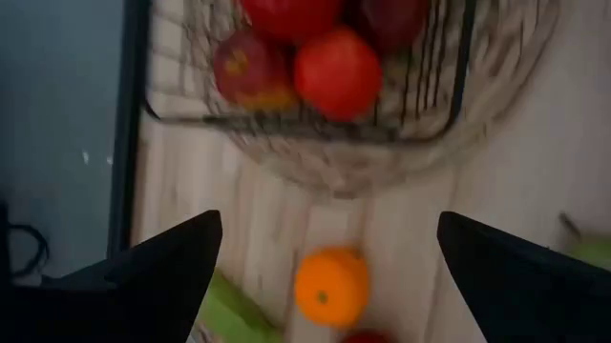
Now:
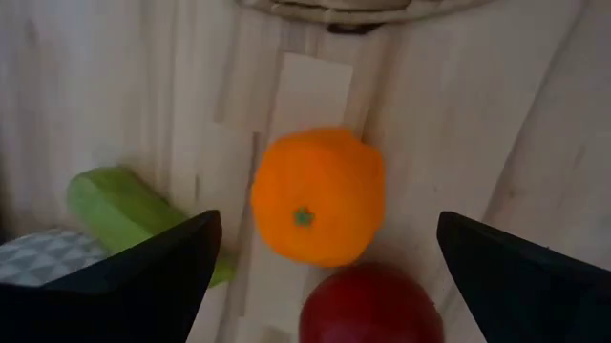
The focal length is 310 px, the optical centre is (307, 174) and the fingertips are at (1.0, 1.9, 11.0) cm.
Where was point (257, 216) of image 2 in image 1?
[297, 298]
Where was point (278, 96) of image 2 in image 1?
[308, 230]
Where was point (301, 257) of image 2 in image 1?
[321, 320]
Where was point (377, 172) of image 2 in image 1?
[361, 276]
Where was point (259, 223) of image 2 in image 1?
[298, 301]
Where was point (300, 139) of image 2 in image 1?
[320, 258]
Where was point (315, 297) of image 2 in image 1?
out of view
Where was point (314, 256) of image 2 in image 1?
[329, 319]
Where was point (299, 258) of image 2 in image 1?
[320, 320]
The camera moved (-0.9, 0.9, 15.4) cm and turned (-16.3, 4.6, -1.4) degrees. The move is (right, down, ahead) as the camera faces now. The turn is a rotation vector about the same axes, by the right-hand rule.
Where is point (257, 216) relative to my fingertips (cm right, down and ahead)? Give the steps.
In image 1: (297, 298)
Lens distortion: small, but the shift is too small to rely on once the turn is undone
Depth: about 15.5 cm
Right of the camera = (x - centre x) * depth / focal length = (257 - 307) * 15.5 / 310 = -2.5 cm
Down from the camera = (y - centre y) * depth / focal length = (216 - 174) * 15.5 / 310 = 2.1 cm
Offset = (right, down, depth) - fingertips = (-2.5, 2.1, 15.5) - (1.0, 1.9, 11.0) = (-3.5, 0.2, 4.5) cm
If I closed now, would that point be between the fingertips? no
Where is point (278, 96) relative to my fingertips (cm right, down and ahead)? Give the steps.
In image 1: (308, 230)
Lens distortion: small
With the camera's turn undone = (308, 230) rotated by (16.3, -4.6, 1.4) degrees = (283, 141)
Shift in y = 141 - 96 = 45 px
Pixels from centre = 141 - 174 = -33 px
Depth = (focal length * move down - pixels from centre * move ahead) / shift = (310 * 0.9 - (-33) * 15.4) / 45 = (279 - (-508.2)) / 45 = 787.2 / 45 = 17.5 cm
Right of the camera = (x - centre x) * depth / focal length = (278 - 307) * 17.5 / 310 = -1.6 cm
Down from the camera = (y - centre y) * depth / focal length = (96 - 174) * 17.5 / 310 = -4.4 cm
Offset = (right, down, depth) - fingertips = (-1.6, -4.4, 17.5) - (1.0, 1.9, 11.0) = (-2.6, -6.3, 6.5) cm
If I closed now, would that point be between the fingertips? no
